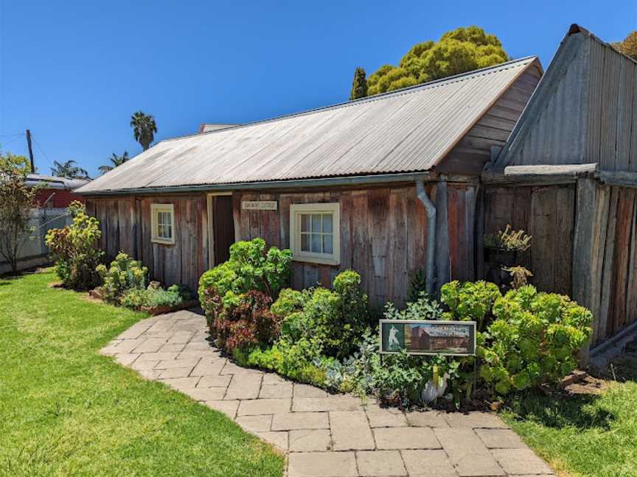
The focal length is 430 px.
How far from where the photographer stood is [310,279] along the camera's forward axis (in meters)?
7.10

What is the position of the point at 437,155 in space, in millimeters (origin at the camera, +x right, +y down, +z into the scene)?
(1502, -1046, 5422)

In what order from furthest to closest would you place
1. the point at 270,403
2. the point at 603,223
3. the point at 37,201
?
the point at 37,201 → the point at 603,223 → the point at 270,403

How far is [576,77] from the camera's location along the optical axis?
5.55 m

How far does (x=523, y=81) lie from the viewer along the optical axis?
7.17m

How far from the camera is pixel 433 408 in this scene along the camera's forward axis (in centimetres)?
449

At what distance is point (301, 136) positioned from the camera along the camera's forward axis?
9148mm

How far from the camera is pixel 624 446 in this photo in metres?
3.75

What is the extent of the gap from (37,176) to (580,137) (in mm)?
21830

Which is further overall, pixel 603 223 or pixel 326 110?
pixel 326 110

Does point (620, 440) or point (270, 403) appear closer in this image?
point (620, 440)

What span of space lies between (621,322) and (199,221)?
25.9ft

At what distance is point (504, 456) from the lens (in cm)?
364

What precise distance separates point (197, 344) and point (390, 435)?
3744 millimetres

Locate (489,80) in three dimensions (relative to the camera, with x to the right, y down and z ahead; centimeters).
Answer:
(294, -273, 741)

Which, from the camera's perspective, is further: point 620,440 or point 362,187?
point 362,187

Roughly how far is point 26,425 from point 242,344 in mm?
2535

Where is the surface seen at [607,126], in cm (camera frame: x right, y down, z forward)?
(398, -155, 593)

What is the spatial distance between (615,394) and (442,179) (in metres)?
3.10

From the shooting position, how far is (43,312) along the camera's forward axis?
8594 mm

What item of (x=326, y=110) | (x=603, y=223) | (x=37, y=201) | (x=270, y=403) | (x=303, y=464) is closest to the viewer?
(x=303, y=464)

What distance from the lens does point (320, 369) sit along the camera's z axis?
17.0 feet

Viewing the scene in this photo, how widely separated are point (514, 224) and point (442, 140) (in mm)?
1601
